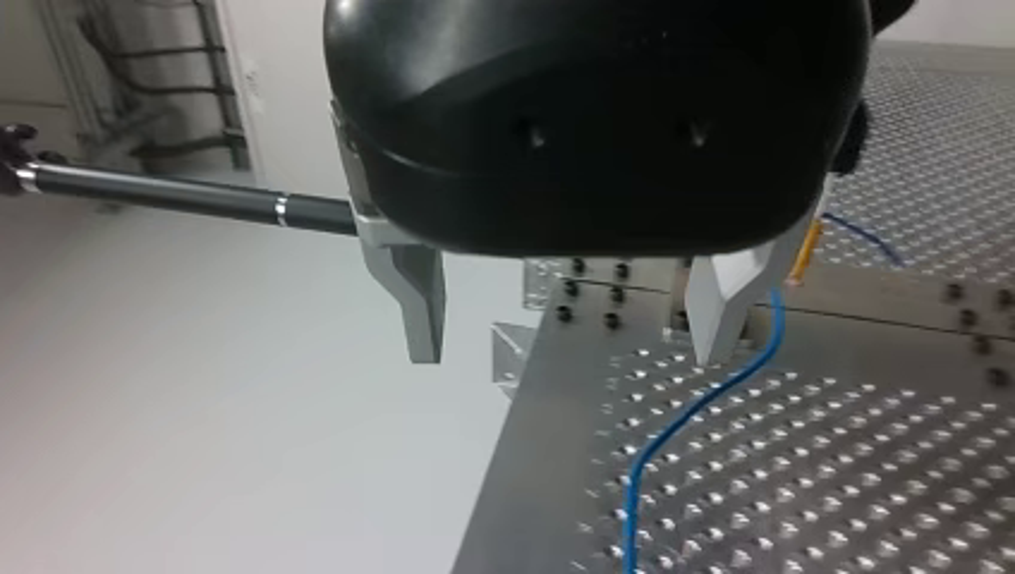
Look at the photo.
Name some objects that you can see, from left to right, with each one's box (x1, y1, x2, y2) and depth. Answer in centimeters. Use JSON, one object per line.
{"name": "black metal pole", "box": [17, 163, 357, 237], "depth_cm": 64.1}
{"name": "metal bracket", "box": [491, 323, 536, 399], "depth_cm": 45.1}

